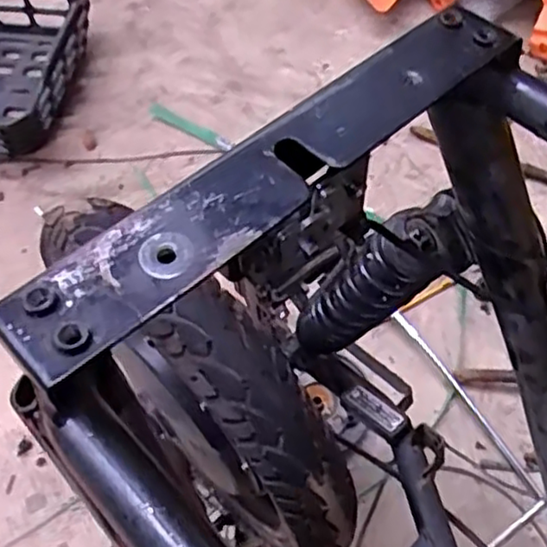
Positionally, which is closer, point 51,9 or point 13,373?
point 13,373

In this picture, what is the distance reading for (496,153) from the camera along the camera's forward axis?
0.29 metres

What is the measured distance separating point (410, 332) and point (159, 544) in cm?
69.2

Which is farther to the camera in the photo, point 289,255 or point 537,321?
point 537,321

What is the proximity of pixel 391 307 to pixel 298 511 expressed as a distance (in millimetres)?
168

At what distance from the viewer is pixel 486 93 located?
0.880 feet

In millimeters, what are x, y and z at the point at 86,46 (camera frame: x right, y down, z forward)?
(-284, -347, 1066)

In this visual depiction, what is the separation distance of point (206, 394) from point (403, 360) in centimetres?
42.8

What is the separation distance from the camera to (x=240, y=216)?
21.5cm

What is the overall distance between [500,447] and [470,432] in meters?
0.04

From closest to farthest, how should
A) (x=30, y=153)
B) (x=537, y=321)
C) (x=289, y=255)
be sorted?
(x=289, y=255)
(x=537, y=321)
(x=30, y=153)

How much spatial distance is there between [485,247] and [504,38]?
0.345 ft

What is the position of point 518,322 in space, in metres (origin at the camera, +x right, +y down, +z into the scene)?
(0.126, 0.025, 0.343)

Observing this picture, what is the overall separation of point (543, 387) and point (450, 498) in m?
0.47

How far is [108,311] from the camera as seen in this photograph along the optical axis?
0.20 metres

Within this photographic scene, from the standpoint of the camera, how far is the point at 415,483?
1.710 feet

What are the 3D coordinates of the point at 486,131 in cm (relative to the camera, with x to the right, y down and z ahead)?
(8.9, -5.9, 28.1)

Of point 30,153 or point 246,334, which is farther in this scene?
point 30,153

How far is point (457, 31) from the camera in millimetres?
262

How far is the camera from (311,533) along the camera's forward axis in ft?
1.68

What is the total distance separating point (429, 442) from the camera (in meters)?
0.54

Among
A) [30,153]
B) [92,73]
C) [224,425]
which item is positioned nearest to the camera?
[224,425]

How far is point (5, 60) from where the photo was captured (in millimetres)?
1055
